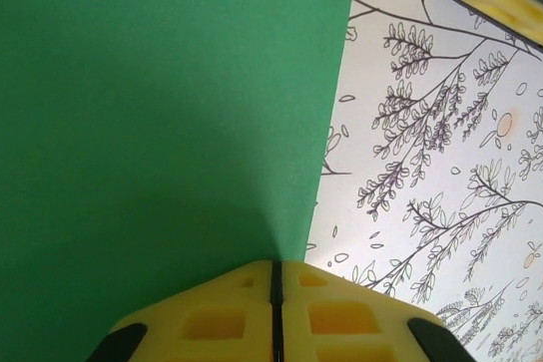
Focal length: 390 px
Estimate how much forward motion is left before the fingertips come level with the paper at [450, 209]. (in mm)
I'd say 38 millimeters.
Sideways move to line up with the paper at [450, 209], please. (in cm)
It's 6 centimeters right.
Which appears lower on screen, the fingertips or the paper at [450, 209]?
In the photo, the fingertips appear lower than the paper at [450, 209].
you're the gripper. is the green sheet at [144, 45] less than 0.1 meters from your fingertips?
yep
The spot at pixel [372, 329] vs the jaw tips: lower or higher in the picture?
In the picture, the spot at pixel [372, 329] appears lower than the jaw tips.
